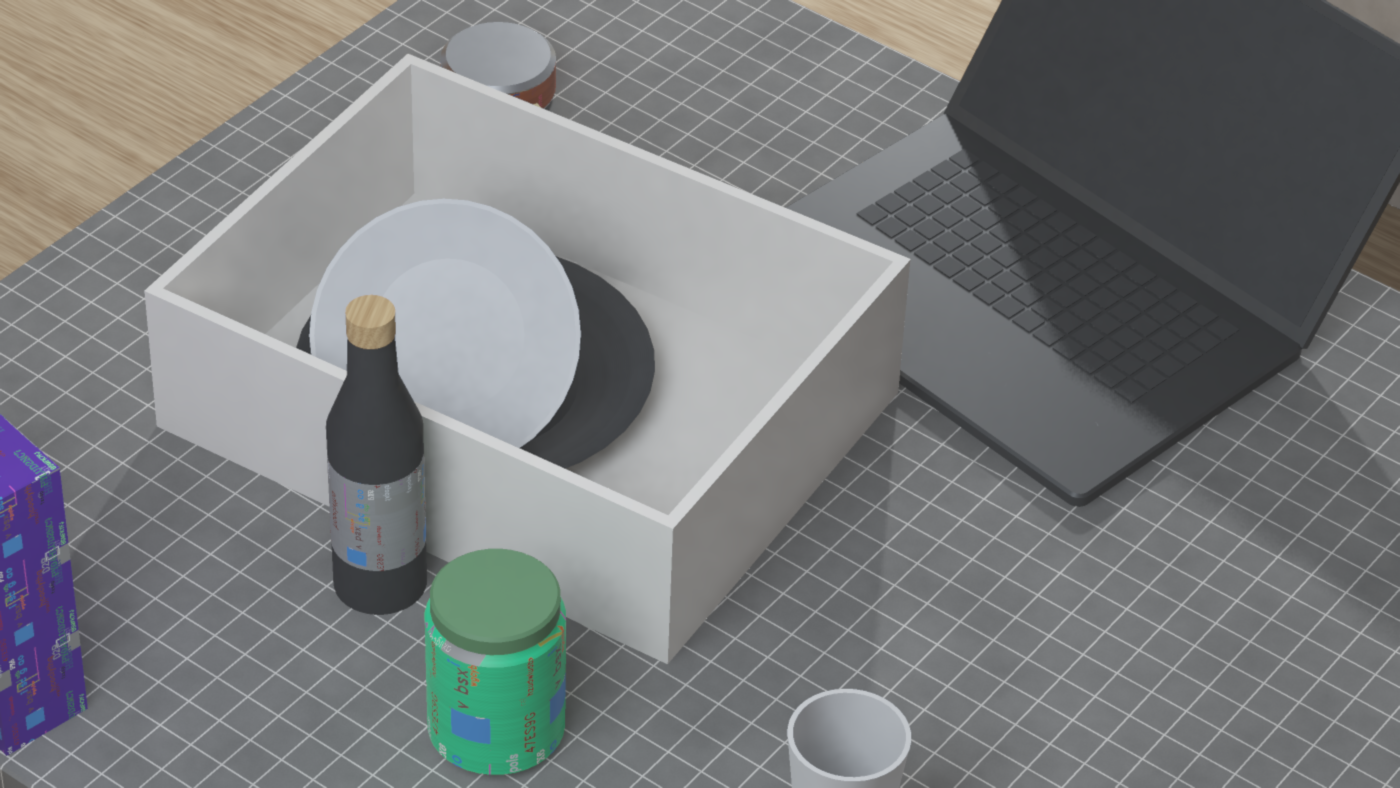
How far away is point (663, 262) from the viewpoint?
2584 mm

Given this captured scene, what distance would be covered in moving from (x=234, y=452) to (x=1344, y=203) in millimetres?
772

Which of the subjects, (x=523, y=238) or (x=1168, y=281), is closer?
(x=523, y=238)

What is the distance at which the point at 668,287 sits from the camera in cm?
259.6

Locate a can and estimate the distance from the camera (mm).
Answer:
[504, 60], 2747 mm

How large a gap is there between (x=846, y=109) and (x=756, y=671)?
575 millimetres

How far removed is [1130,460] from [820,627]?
0.841ft

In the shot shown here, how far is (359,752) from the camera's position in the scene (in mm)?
2293

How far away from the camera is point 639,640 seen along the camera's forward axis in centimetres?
235.7

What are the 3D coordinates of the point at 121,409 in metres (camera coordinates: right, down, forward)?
(-0.388, 0.010, 2.511)

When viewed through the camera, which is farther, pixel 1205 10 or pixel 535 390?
pixel 1205 10

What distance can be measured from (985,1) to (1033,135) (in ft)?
4.03

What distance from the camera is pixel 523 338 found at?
2467 millimetres

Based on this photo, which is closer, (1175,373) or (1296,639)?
(1296,639)

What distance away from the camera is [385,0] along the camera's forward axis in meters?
3.89

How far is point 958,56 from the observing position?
3.85 metres

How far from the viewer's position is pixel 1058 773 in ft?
7.54

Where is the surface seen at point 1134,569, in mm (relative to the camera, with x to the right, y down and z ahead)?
(282, 114, 2431)

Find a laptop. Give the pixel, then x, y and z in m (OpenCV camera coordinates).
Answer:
(1128, 219), at (0.304, -0.124, 2.662)
